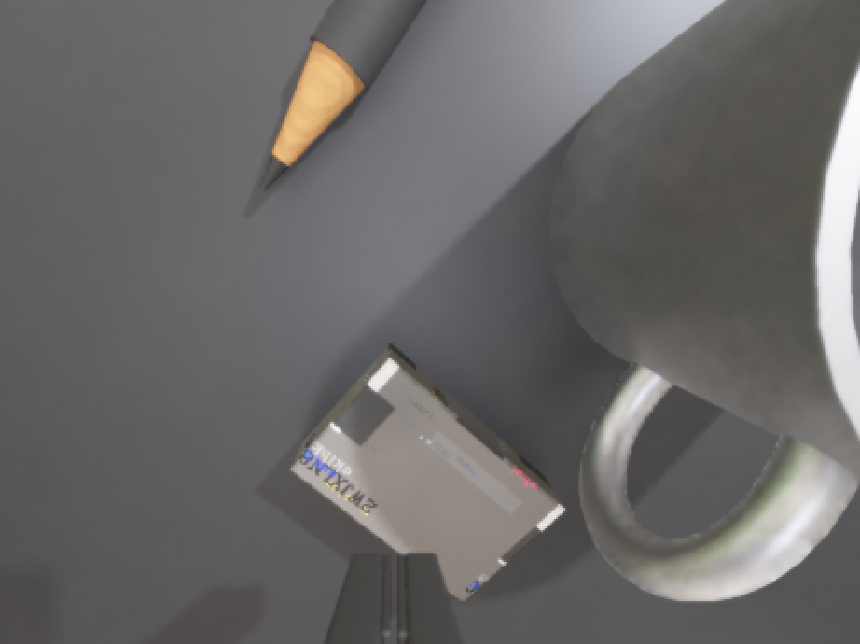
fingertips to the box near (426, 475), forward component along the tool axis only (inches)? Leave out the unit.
1.6
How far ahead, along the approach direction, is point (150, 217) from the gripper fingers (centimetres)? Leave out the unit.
5.7
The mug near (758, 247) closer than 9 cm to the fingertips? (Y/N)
Y.
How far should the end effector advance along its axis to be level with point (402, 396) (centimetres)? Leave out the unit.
3.9
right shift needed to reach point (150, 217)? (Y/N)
N.
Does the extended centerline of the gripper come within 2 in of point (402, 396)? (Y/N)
Y.
